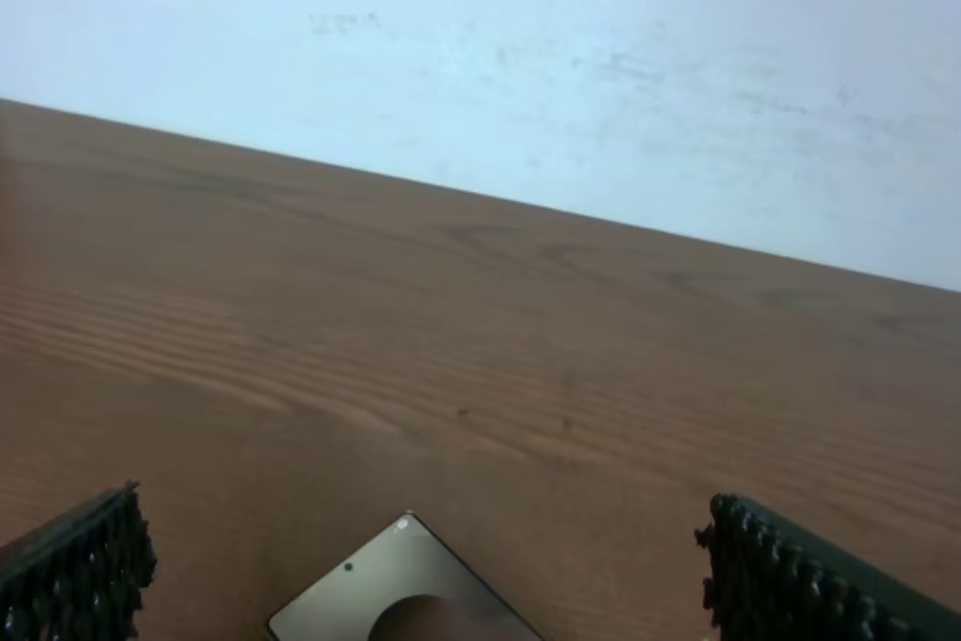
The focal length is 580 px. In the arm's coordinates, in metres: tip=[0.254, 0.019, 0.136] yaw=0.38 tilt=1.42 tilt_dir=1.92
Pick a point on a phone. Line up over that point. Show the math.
Phone: pixel (404, 586)
Where the gripper would land: below the image
Error right in the image ~ 0.010 m
Error up in the image ~ 0.073 m
Image right, in the arm's axes = (cos(yaw), sin(yaw)) = (cos(0.38), sin(0.38)) = (0.929, 0.371)
Image up, in the arm's axes = (-sin(yaw), cos(yaw)) = (-0.371, 0.929)
Move = error right * image right + error up * image up = 0.010 * (0.929, 0.371) + 0.073 * (-0.371, 0.929) = (-0.018, 0.072) m
Target = tip + move = (0.254, 0.019) + (-0.018, 0.072) = (0.236, 0.091) m
Length of the move = sqrt((-0.018)**2 + 0.072**2) = 0.074 m
Already lined up (within 0.02 m)? 0.074 >= 0.02, so no
